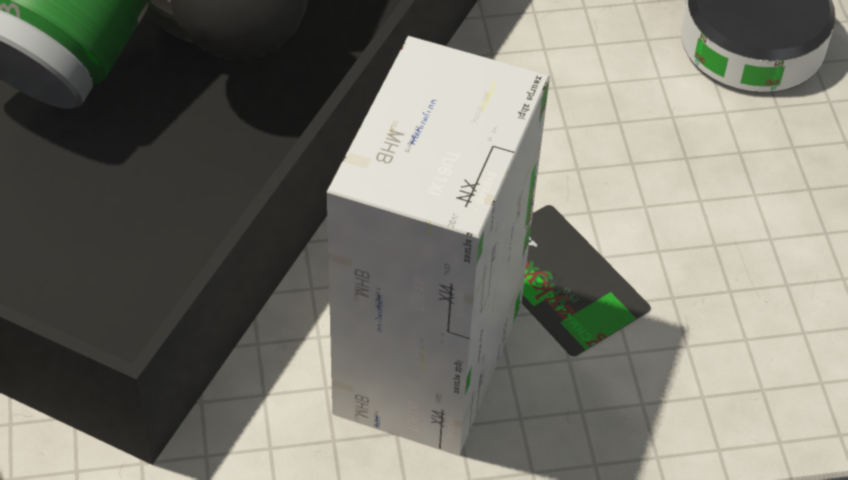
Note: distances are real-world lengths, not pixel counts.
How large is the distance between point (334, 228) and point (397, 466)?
15.4 centimetres

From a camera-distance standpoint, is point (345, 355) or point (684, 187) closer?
point (345, 355)

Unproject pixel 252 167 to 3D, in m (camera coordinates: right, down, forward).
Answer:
(-0.094, -0.040, 0.937)

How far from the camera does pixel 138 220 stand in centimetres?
91.2

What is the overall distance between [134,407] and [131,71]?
26.1 centimetres

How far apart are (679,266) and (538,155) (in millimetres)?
152

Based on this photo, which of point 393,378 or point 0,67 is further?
point 0,67

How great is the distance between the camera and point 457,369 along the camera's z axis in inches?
30.53

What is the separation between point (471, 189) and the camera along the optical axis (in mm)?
712

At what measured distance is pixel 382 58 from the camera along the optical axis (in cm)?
90.7

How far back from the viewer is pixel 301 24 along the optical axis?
100.6 cm

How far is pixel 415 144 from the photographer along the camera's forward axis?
72.6 centimetres

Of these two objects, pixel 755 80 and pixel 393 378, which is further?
pixel 755 80

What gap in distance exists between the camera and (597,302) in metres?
0.891

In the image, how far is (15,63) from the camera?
2.942 ft

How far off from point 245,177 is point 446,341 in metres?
0.217

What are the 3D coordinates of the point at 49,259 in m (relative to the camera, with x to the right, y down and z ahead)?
(-0.196, 0.010, 0.895)
